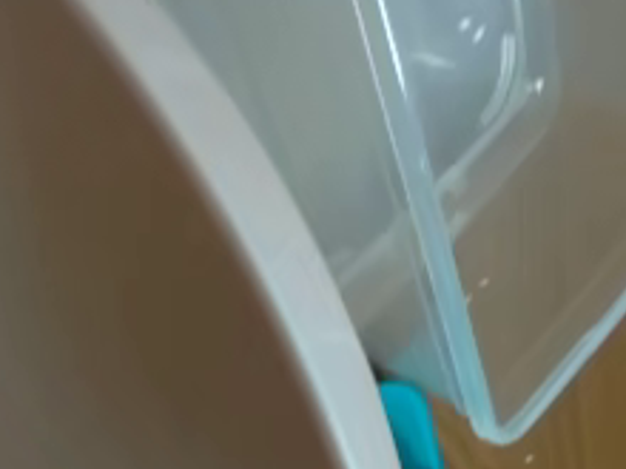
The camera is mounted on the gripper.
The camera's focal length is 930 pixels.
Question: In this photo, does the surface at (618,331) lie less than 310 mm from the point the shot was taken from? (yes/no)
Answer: No.

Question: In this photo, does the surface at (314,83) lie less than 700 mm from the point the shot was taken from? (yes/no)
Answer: Yes.

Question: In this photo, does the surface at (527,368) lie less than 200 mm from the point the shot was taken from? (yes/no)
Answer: No.

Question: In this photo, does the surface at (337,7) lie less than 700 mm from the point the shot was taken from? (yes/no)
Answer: Yes.

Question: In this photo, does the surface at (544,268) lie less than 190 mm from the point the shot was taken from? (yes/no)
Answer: No.

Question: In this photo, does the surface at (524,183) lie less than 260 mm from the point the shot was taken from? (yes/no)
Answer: No.

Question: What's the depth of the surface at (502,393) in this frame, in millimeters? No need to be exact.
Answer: Around 302 mm.

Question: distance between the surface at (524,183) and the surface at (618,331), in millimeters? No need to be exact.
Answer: Around 222 mm.

